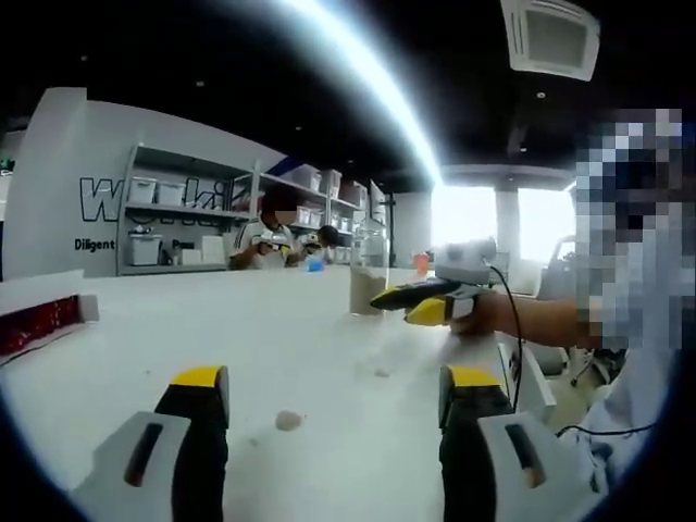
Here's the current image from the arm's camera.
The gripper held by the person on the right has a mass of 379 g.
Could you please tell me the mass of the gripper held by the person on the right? The gripper held by the person on the right has a mass of 379 g.
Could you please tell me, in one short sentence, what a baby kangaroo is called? A baby kangaroo is called a joey.
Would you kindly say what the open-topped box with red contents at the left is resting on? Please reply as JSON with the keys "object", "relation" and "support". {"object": "open-topped box with red contents", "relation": "on", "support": "white table"}
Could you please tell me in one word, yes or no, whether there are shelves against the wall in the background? Yes
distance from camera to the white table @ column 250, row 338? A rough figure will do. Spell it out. one foot
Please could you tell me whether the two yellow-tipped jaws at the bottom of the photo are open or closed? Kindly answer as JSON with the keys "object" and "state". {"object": "yellow-tipped jaws", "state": "open"}
